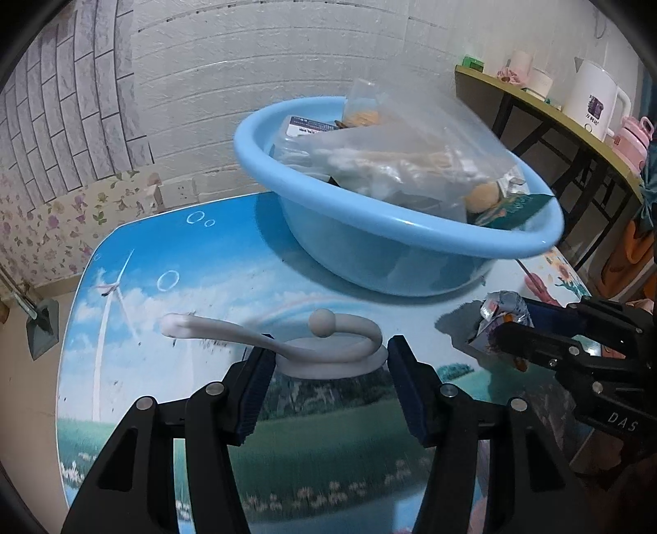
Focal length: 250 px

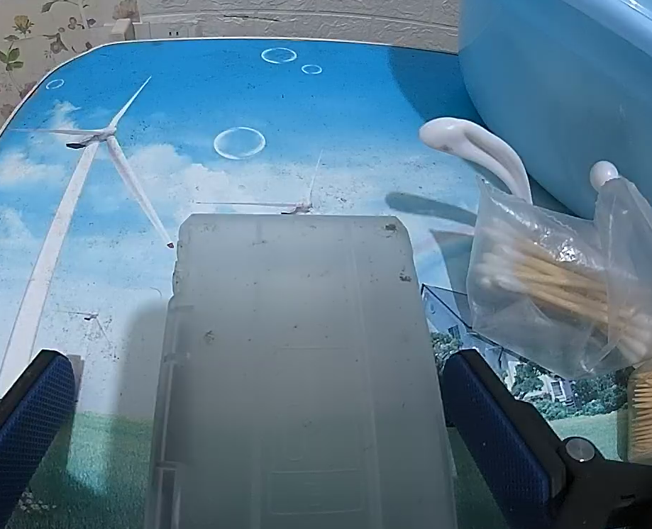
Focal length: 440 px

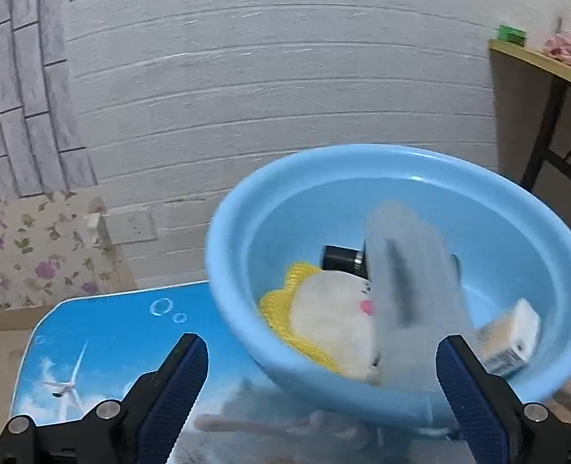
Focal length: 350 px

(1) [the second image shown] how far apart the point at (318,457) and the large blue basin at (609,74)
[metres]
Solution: 0.131 m
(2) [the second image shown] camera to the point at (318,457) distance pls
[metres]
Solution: 0.077 m
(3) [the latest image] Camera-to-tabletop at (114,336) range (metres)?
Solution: 0.255 m
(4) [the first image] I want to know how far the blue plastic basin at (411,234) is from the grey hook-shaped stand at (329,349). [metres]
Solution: 0.067 m
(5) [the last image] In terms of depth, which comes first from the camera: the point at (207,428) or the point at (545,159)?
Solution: the point at (207,428)
